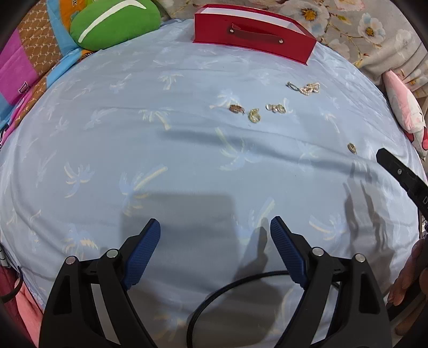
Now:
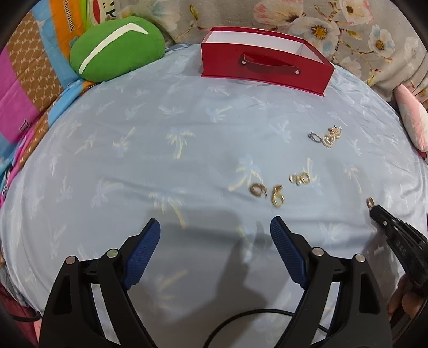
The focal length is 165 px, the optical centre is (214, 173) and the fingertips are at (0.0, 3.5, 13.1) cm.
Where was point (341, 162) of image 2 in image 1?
[318, 107]
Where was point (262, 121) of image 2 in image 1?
[244, 70]
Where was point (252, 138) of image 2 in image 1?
[234, 80]
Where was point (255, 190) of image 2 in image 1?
[233, 109]
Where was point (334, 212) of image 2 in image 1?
[312, 138]
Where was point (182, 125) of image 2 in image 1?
[173, 70]
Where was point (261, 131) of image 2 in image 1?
[242, 76]
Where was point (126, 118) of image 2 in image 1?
[123, 69]
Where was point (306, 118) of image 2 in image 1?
[286, 74]
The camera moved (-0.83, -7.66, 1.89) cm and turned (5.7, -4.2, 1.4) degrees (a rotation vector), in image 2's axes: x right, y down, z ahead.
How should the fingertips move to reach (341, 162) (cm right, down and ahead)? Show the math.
Same point in image 1: (318, 107)
Lens distortion: too large to triangulate
Estimated depth ~ 19.9 cm
Right of the camera ~ 19.9 cm
Down from the camera ~ -1.7 cm
From the fingertips = (right, down, depth) - fingertips = (19.9, -1.7, 19.9) - (0.0, 3.5, 13.1) = (19.9, -5.2, 6.8) cm
If I closed now, would that point be between the fingertips? no
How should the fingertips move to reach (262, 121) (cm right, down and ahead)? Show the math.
Same point in image 1: (244, 70)
Lens distortion: too large to triangulate
Estimated depth ~ 24.5 cm
Right of the camera ~ 7.8 cm
Down from the camera ~ -8.4 cm
From the fingertips = (right, down, depth) - fingertips = (7.8, -8.4, 24.5) - (0.0, 3.5, 13.1) = (7.8, -11.9, 11.4) cm
If I closed now, would that point be between the fingertips? no
